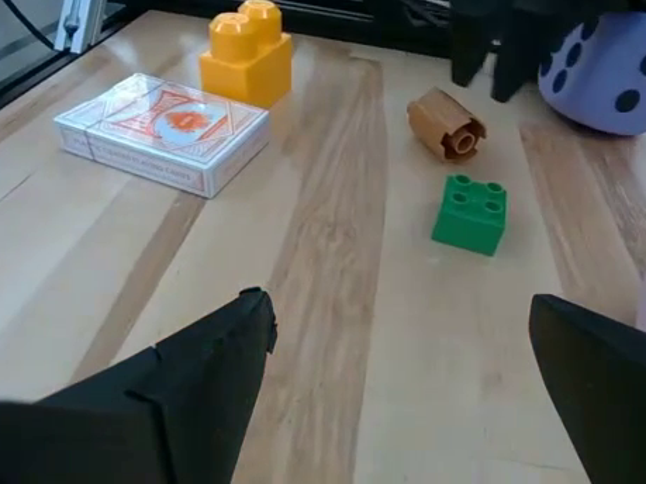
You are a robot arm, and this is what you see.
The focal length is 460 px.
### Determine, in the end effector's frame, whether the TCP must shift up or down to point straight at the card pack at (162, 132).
up

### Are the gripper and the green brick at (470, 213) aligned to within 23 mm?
no

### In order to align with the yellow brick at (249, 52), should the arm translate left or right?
left

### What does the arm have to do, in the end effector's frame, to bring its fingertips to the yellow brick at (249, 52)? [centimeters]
left 7.5 cm, then up 6.0 cm, then forward 19.1 cm

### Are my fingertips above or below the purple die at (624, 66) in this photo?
below

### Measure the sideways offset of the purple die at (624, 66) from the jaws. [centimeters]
right 16.1 cm

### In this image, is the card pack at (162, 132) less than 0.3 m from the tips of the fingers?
yes

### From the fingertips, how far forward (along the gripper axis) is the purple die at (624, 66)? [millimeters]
about 220 mm

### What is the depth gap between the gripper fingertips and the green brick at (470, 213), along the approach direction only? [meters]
about 0.114 m

